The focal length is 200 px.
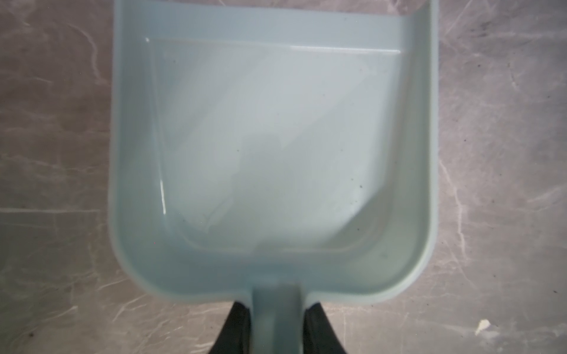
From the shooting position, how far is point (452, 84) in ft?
0.445

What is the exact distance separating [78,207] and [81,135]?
4.7cm

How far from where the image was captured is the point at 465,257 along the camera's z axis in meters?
0.145

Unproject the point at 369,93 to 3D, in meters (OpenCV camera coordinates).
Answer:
(0.060, -0.048, 0.127)

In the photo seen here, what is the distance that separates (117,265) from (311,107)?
0.552ft

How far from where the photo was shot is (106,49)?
0.132 metres

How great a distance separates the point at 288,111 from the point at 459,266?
0.163 m

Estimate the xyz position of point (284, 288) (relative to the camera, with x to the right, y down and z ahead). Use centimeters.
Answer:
(0.3, 4.2, 7.8)

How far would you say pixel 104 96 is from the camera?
0.135 m

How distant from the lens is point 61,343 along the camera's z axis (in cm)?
14.6

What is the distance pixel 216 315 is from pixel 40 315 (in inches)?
5.06

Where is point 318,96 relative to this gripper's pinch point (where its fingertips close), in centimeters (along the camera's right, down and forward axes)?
(2.4, -9.2, 1.8)

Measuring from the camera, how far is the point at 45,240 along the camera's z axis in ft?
0.463

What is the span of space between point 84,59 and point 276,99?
0.446ft

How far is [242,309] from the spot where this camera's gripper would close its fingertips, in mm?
29

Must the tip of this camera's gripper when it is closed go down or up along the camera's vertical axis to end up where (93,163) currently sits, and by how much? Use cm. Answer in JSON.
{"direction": "up", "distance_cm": 5.7}

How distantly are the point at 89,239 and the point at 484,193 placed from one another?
0.284 metres

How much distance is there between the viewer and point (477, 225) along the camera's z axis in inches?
5.62

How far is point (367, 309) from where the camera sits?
0.146 meters

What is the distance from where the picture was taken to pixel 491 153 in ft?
0.457

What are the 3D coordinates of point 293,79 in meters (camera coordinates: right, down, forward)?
(0.009, -0.048, 0.109)

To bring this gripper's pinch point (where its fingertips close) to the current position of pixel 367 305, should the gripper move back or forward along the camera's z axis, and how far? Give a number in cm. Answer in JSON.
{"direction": "forward", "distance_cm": 5.2}
